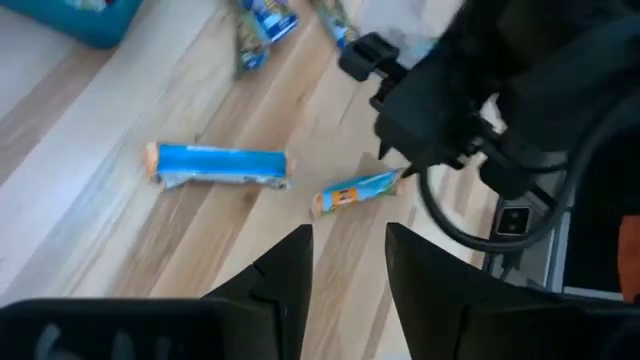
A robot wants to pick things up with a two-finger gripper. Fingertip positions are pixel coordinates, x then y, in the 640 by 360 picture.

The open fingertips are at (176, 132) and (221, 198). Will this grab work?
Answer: Yes

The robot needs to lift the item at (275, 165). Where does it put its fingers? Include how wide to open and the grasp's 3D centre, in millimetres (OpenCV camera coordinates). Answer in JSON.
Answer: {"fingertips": [[222, 194], [223, 140]], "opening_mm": 52, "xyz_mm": [-94, -15, 307]}

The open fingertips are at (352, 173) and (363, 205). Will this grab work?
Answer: Yes

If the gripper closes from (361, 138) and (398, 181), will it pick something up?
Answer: No

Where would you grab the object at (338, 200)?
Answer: [[348, 171], [360, 209]]

